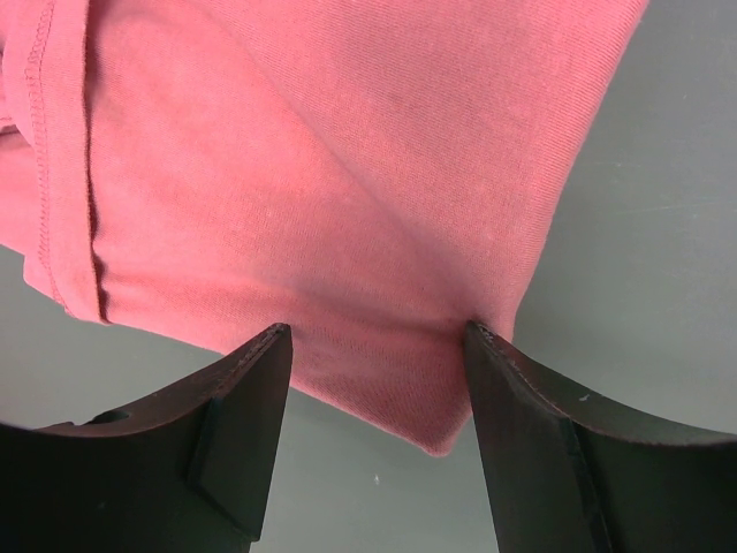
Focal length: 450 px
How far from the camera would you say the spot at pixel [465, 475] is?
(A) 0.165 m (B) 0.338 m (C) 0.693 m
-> A
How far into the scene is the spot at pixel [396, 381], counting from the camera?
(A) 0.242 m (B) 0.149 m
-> B
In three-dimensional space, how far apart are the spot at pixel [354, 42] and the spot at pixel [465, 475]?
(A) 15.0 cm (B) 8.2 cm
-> A
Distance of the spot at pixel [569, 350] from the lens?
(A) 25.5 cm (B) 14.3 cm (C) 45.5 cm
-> B
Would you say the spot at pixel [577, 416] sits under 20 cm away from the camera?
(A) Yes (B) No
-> A
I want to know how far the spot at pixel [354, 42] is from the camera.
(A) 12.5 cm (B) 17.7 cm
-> A
